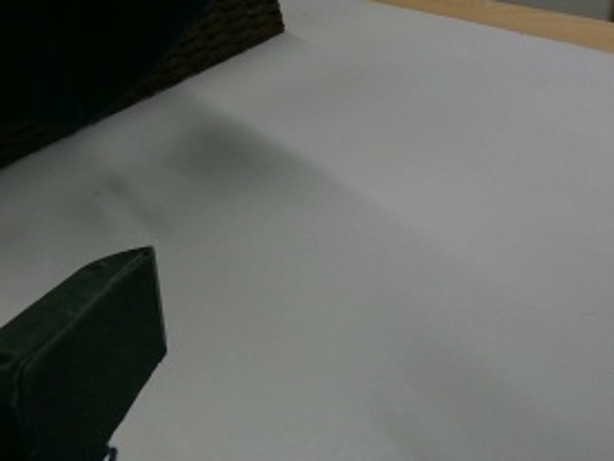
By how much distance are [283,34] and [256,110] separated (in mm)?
154

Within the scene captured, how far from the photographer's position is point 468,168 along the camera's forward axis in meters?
0.289

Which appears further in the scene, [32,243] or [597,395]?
[32,243]

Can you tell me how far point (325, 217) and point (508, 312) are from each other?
118 mm

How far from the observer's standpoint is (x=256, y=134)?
0.372 metres

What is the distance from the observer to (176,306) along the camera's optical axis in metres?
0.262

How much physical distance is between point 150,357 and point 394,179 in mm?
228

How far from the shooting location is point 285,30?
1.702 ft

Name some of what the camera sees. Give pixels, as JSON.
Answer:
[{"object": "basket", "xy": [212, 18]}]

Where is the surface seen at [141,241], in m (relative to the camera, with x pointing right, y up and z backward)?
(-0.101, -0.007, -0.309)

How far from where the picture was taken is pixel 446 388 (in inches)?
7.60

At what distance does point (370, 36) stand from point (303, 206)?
24.6cm

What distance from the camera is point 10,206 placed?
0.374 meters

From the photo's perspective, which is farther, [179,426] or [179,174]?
[179,174]

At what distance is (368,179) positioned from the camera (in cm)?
30.4

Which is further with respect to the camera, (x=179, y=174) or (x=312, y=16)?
(x=312, y=16)

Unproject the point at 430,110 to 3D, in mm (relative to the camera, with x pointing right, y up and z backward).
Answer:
(90, 87, -344)

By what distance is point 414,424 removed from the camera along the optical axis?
0.186 metres
